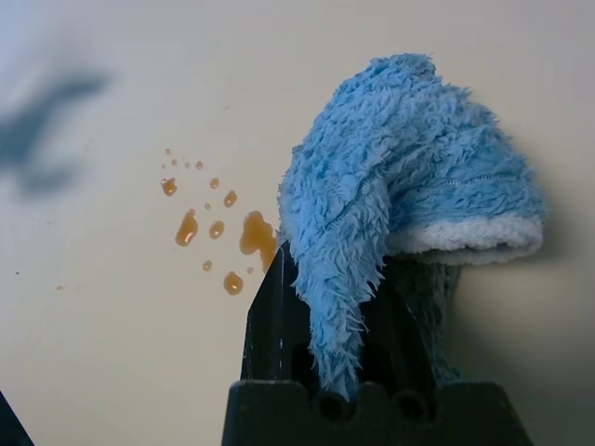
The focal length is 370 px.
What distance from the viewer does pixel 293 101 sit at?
17.8cm

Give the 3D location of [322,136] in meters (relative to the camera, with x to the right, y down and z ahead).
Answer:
(0.009, -0.025, 0.106)

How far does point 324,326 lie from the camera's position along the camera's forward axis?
0.079m

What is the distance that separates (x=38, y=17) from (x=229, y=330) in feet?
1.483

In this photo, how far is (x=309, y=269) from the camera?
0.086 meters

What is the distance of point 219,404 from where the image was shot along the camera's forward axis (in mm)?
141

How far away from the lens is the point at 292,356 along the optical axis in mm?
75

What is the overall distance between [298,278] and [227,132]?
0.417 ft

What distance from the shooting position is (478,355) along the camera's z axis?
10.9cm

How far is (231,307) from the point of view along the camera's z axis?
154 millimetres

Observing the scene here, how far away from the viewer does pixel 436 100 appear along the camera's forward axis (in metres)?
0.105

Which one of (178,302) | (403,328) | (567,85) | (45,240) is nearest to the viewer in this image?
(403,328)

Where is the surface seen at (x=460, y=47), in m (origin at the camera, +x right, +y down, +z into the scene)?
(0.066, -0.069, 0.143)

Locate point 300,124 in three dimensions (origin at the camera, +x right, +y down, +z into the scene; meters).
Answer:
(0.004, -0.046, 0.171)

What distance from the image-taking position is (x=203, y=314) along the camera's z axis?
16.0cm

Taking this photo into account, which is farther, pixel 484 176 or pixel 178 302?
pixel 178 302

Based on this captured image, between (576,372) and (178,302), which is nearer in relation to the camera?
(576,372)

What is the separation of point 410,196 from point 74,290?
0.201m

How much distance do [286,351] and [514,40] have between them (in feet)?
0.452

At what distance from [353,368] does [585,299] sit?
7.2 centimetres

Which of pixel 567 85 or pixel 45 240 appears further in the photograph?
pixel 45 240

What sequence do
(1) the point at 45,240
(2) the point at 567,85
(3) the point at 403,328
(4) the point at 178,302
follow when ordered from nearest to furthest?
(3) the point at 403,328, (2) the point at 567,85, (4) the point at 178,302, (1) the point at 45,240

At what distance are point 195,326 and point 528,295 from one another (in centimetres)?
12.6
